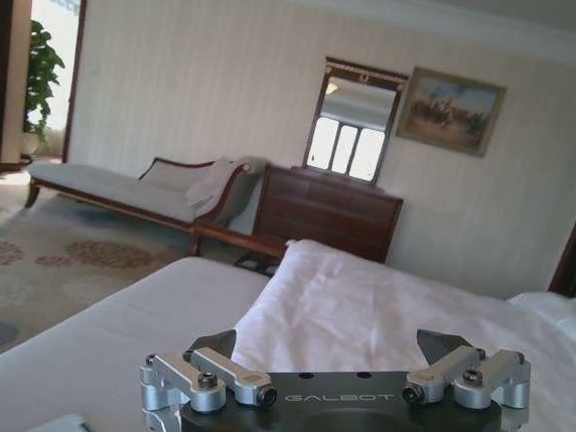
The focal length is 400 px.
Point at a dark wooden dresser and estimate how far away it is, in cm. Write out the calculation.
Location: (305, 203)
Edge pixels: (260, 198), (394, 225)
Apparent size = √((394 − 260)² + (225 − 198)²) = 137 px
True size ≈ 112.4 cm
Distance = focal length × true size / apparent size = 400 × 112.4 / 137 = 328.2 cm
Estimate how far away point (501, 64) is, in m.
3.318
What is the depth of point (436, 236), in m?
3.646
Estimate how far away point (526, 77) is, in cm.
331.1
